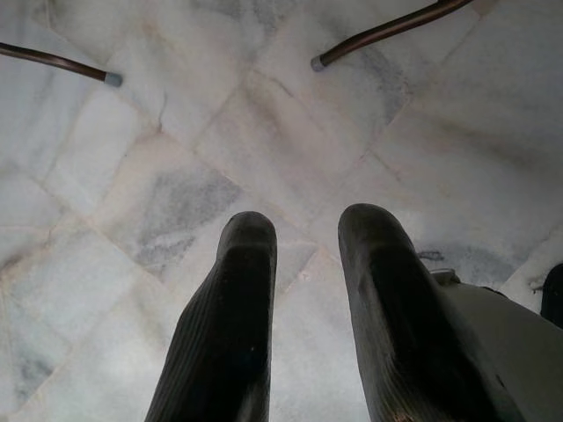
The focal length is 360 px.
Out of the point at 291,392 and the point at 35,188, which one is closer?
the point at 291,392

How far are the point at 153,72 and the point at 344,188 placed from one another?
45.7cm

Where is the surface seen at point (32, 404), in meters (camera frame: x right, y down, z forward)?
(-0.524, 0.404, 0.774)

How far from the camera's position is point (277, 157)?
0.687 meters

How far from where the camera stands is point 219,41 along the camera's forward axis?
72.0cm

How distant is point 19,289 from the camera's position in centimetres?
79.2

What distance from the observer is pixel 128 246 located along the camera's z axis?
2.436ft

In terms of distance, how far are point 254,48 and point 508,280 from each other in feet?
2.014

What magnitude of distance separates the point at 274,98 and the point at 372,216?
644 mm

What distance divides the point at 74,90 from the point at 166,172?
0.970 feet

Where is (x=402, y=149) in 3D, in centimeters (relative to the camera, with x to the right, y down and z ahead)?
(20.9, -10.9, 64.6)

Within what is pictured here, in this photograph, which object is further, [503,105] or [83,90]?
[83,90]

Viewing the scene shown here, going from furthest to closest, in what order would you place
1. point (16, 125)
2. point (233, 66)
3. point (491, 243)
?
point (16, 125), point (233, 66), point (491, 243)

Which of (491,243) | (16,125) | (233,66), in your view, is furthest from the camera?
(16,125)

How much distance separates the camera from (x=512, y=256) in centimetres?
60.7

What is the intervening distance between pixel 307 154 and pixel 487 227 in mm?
333

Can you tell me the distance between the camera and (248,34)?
0.707m

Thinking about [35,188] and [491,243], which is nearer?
[491,243]

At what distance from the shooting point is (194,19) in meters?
0.732

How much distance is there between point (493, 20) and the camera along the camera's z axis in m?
0.625

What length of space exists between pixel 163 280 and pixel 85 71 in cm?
45.0

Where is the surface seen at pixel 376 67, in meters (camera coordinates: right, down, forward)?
(0.167, -0.262, 0.662)

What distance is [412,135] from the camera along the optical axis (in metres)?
0.645
